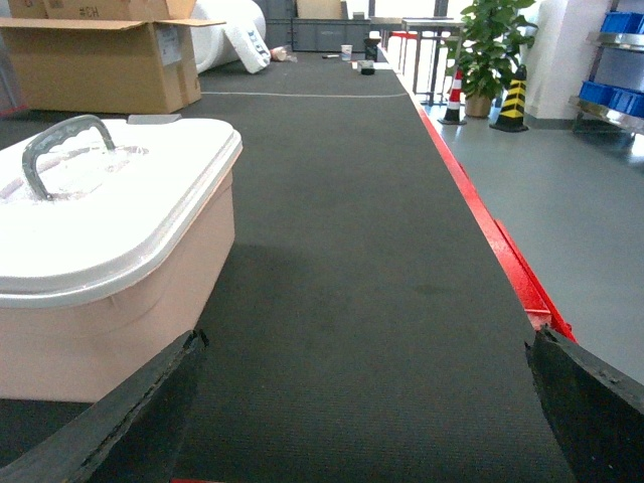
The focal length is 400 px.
Operator: Depth of the box at pixel <101, 323> from the viewer? Answer in cm.
Robot: 26.8
Operator: Tell me how far into the scene the spot at pixel <190, 333> sits, measured from the camera. Answer in cm.
Robot: 10.0
Operator: Distance of the spot at pixel <461, 394> from the lens? Answer in cm.
Robot: 35.4
Operator: So which is further, the spot at pixel <195, 378> or the spot at pixel <541, 318>?
Robot: spot at pixel <541, 318>
Operator: Give the depth of the spot at pixel <610, 368> relative to the camera. Answer in cm.
Robot: 7.7
Operator: Hey, which is nearer the camera, the spot at pixel <151, 467> or the spot at pixel <336, 256>?
Robot: spot at pixel <151, 467>
Operator: Distance from the box at pixel <101, 323> to the spot at pixel <195, 378>? Answer in cm.
Robot: 20.8
